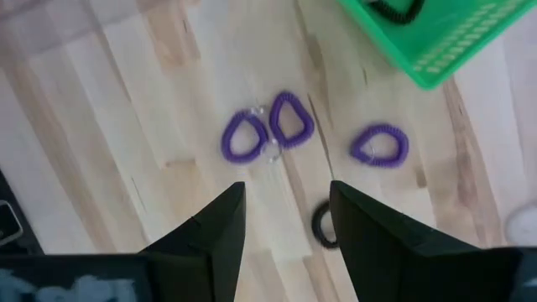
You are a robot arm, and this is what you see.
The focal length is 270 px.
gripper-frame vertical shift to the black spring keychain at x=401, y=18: 8.0 centimetres up
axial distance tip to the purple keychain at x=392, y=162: 15.0 centimetres
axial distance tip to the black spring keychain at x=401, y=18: 16.6 centimetres
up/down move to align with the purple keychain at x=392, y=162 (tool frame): 5.0 centimetres down
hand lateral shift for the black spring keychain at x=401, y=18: 10.6 centimetres to the right
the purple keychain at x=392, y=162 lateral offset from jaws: 11.2 centimetres to the right
